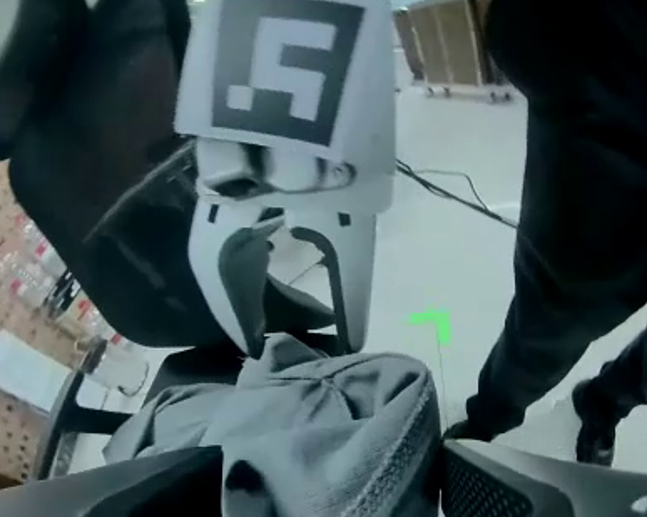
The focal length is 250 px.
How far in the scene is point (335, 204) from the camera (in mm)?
130

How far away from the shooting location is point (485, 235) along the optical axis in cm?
101.2

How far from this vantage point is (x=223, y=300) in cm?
15.1

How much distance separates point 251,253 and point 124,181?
0.819 ft

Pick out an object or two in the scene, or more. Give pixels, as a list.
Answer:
- garment [335, 437]

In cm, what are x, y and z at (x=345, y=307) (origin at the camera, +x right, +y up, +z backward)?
(1.3, -2.9, -14.9)

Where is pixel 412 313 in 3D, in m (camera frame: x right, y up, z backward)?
(0.324, -0.193, -0.872)

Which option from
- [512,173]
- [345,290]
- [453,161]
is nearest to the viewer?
[345,290]

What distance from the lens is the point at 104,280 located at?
0.372 m

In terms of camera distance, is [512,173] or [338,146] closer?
[338,146]

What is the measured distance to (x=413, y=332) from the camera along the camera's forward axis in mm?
817

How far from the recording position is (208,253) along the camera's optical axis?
14.7 centimetres

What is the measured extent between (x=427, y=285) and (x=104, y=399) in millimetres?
2031

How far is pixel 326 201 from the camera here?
129mm

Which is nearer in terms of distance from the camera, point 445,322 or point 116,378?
point 445,322

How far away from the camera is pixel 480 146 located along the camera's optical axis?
4.970 feet

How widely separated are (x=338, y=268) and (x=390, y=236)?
110.4cm

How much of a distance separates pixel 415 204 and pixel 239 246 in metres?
1.299
